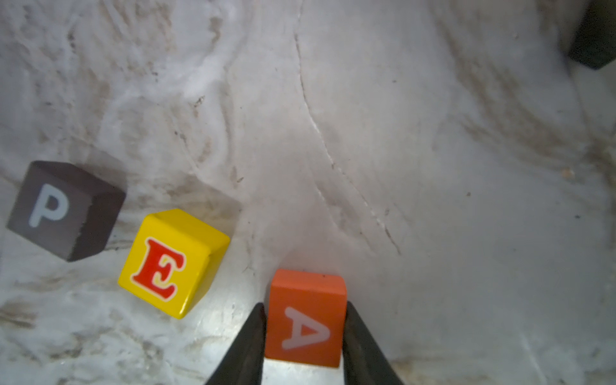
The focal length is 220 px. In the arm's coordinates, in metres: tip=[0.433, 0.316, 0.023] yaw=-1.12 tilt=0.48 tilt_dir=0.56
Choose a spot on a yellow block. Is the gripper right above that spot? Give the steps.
Yellow block: pixel (178, 249)
Going straight down, the gripper lands at: (304, 314)
Offset right in the picture ≈ -0.046 m
Offset up in the picture ≈ 0.030 m
Picture right, in the arm's axes = (cos(yaw), sin(yaw)) = (cos(-1.12), sin(-1.12)) = (0.436, -0.900)
Picture up, in the arm's axes = (-sin(yaw), cos(yaw)) = (0.900, 0.436)
Move = offset right × picture right + offset up × picture up = -0.046 × (0.436, -0.900) + 0.030 × (0.900, 0.436) = (0.007, 0.054) m
Goal = tip + move = (0.433, 0.316) + (0.007, 0.054) = (0.440, 0.370) m
Length of the move = √(0.007² + 0.054²) = 0.054 m
Lined up (within 0.02 m)? 0.054 ≥ 0.02, so no
